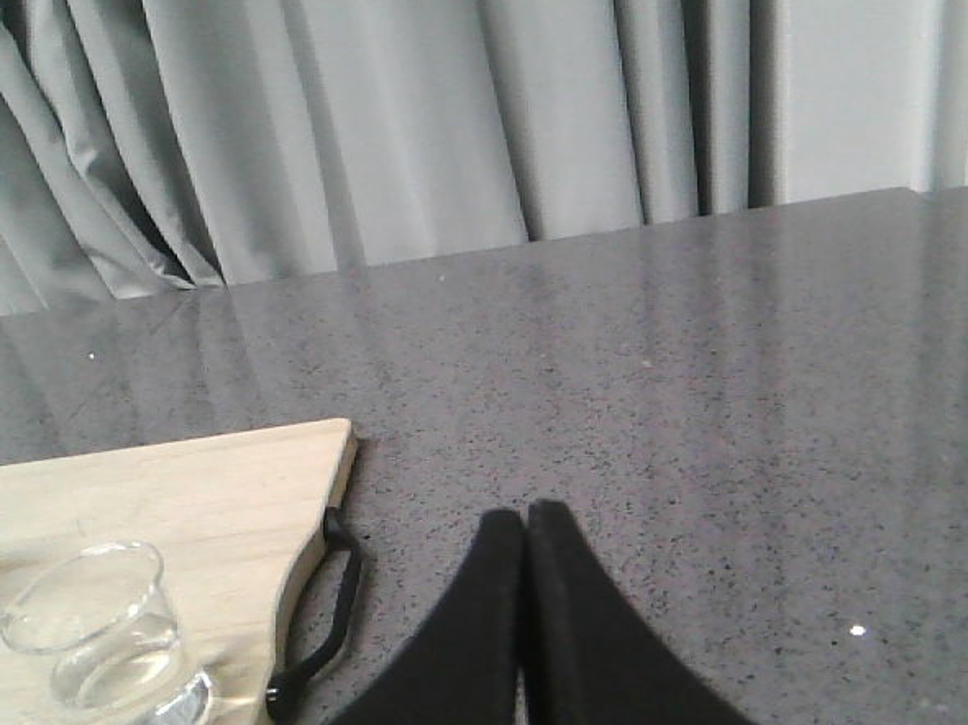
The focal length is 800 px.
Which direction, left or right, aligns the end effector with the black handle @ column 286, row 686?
Left.
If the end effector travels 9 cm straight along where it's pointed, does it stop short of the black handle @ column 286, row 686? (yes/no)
Yes.
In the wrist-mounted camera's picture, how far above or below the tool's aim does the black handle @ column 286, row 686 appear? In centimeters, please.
Down: 15.1 cm.
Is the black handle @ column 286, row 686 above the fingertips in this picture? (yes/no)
No.
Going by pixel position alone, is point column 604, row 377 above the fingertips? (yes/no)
Yes.
